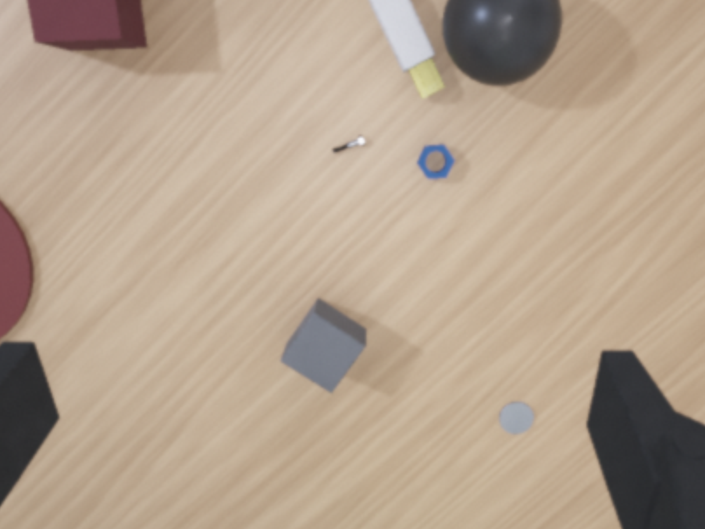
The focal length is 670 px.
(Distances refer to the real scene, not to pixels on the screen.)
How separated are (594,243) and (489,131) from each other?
0.266 feet

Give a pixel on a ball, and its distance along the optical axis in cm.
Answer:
[501, 21], 27.8 cm

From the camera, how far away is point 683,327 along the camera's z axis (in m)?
0.356

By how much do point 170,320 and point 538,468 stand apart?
0.724ft

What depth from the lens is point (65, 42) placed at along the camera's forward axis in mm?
305

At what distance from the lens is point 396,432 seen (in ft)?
1.219

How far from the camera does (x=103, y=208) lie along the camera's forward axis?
1.148 feet

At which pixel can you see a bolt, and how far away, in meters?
(349,145), 0.337 meters

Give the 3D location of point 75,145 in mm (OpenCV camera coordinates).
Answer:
(-134, -57, 344)

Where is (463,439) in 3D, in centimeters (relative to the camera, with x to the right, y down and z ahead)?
(6.3, 9.9, 37.2)

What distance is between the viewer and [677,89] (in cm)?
33.2

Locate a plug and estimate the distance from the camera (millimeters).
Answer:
(403,32), 316 millimeters

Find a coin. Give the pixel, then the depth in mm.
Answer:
(515, 418), 366 mm

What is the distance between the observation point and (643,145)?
33.8 cm

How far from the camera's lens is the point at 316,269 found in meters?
0.354

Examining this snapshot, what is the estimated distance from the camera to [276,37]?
0.332 metres

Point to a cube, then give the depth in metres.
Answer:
[325,346], 0.330 metres

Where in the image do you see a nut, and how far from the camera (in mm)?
(445, 166), 334 mm
